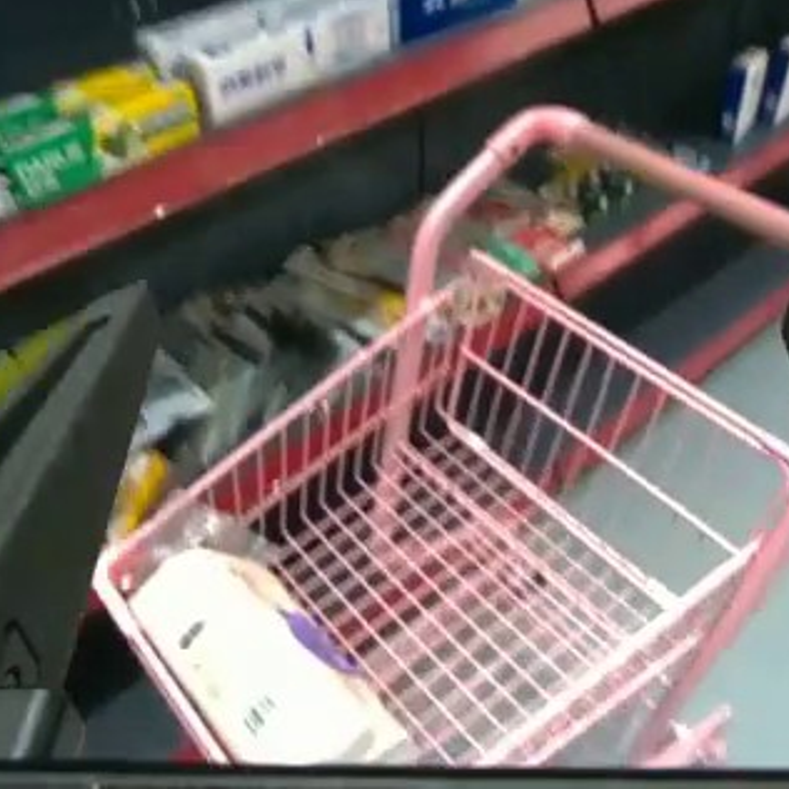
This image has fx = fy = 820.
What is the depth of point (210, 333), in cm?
105.7
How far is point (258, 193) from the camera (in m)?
1.11
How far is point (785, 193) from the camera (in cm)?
193.8
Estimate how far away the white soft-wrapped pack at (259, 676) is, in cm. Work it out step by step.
Actual size ≈ 7.7 cm
Edges: (208, 721), (300, 641)
Size in pixels = √((300 - 208)² + (721 - 641)²) = 122 px
Distance from the camera = focal length × actual size / size in pixels = 820 × 7.7 / 122 = 51.8 cm
